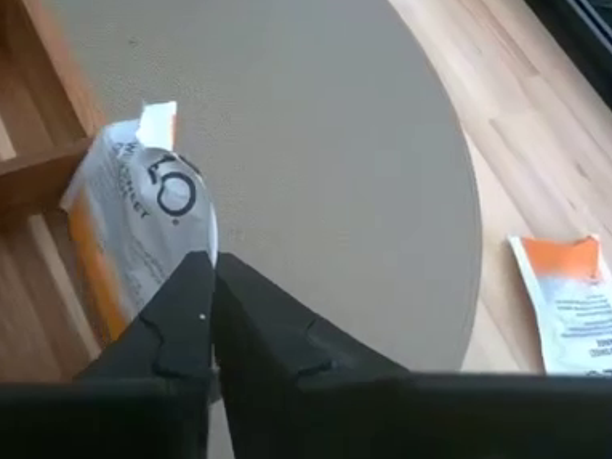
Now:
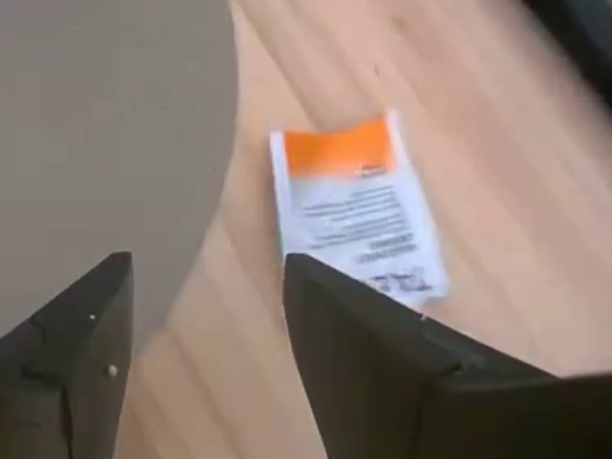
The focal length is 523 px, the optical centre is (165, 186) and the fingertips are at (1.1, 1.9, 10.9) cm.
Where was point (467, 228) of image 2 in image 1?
out of view
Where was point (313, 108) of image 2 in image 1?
[533, 225]
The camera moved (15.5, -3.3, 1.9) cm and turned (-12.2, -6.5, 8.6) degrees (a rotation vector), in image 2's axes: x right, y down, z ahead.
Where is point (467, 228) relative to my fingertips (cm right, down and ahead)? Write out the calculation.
In image 1: out of view, so can't triangulate
Depth by eye ~ 21.2 cm
Right of the camera = (x - centre x) * depth / focal length = (467 - 165) * 21.2 / 523 = 12.2 cm
Down from the camera = (y - centre y) * depth / focal length = (228 - 186) * 21.2 / 523 = 1.7 cm
From the fingertips = (right, down, depth) - fingertips = (12.2, 1.7, 21.2) - (1.1, 1.9, 10.9) = (11.1, -0.2, 10.3) cm
Between the fingers? no
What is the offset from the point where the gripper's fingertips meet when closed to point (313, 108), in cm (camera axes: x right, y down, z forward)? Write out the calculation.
In image 1: (533, 225)
Lens distortion: small
With the camera's turn undone = (533, 225) rotated by (12.2, 6.5, -8.6) degrees = (631, 45)
Shift in x = 631 - 313 = 318 px
Pixels from centre = 631 - 165 = 466 px
Depth = (focal length * move right - pixels from centre * move ahead) / shift = (523 * 15.5 - 466 * 1.9) / 318 = (8106.5 - 885.4) / 318 = 7221.1 / 318 = 22.7 cm
Right of the camera = (x - centre x) * depth / focal length = (313 - 165) * 22.7 / 523 = 6.4 cm
Down from the camera = (y - centre y) * depth / focal length = (108 - 186) * 22.7 / 523 = -3.4 cm
From the fingertips = (right, down, depth) - fingertips = (6.4, -3.4, 22.7) - (1.1, 1.9, 10.9) = (5.3, -5.3, 11.8) cm
Between the fingers? no
